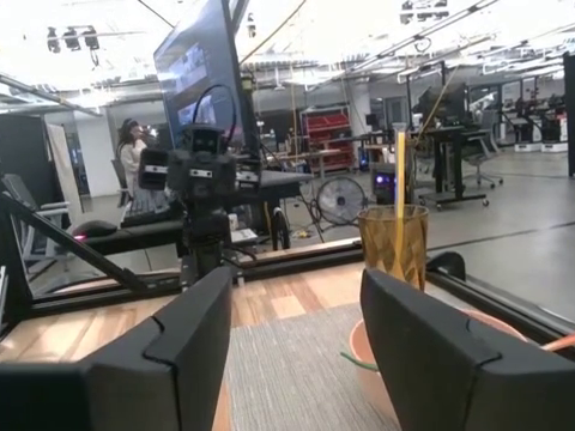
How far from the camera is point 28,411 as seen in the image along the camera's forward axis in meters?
0.04

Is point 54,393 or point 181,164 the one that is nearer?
point 54,393

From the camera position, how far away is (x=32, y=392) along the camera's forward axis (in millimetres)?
35

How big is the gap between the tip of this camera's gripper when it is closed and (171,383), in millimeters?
57

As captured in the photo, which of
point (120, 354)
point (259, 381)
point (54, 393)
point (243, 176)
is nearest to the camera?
point (54, 393)

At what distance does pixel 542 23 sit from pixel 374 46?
1.96m

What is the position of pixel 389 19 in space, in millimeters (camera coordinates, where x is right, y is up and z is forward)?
(1245, 2404, 4885)

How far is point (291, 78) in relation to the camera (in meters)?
4.69

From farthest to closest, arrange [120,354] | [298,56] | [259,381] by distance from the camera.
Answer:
[298,56]
[259,381]
[120,354]

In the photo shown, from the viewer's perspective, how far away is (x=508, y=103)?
5.05 meters

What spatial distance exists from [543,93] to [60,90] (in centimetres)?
573.8

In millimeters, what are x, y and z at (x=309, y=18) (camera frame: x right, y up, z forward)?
(251, 2317, 4617)

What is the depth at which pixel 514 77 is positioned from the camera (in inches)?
200.02

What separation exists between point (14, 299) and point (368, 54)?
16.520 ft

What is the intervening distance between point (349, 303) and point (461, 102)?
4314 mm

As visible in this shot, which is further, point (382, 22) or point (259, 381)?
point (382, 22)

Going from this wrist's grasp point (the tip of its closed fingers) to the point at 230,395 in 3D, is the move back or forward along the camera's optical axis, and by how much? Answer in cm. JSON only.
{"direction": "forward", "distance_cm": 29.0}

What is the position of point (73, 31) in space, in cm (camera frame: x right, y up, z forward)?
(-229.4, 197.2, 400.0)

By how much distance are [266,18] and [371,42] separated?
136.4 cm

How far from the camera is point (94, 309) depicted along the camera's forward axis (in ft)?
2.01

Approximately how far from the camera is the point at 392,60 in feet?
16.49

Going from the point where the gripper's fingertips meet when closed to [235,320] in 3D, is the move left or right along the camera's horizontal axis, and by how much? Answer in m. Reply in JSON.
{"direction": "left", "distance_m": 0.075}

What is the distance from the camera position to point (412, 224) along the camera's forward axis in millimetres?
486

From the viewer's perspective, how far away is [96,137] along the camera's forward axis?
4.35 meters

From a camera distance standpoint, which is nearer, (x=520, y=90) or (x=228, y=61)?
(x=228, y=61)

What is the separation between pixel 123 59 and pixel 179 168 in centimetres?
439.3

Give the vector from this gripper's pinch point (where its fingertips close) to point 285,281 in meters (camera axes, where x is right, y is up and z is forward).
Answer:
(-0.007, -0.091, 0.539)
